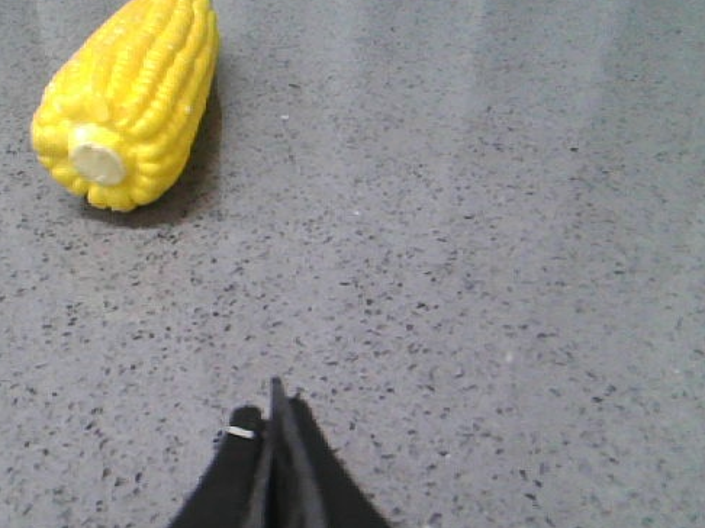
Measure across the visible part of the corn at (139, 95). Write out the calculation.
Actual size ≈ 4.9 cm
Opposite edges: (65, 63), (201, 122)
Apparent size = √((201 - 65)² + (122 - 63)²) = 148 px
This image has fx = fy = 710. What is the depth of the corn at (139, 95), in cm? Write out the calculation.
Depth = focal length × actual size / apparent size = 710 × 4.9 / 148 = 23.5 cm
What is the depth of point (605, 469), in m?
0.163
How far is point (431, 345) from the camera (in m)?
0.195
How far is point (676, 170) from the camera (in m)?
0.274
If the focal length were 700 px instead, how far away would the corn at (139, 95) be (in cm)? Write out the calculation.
Depth = focal length × actual size / apparent size = 700 × 4.9 / 148 = 23.2 cm
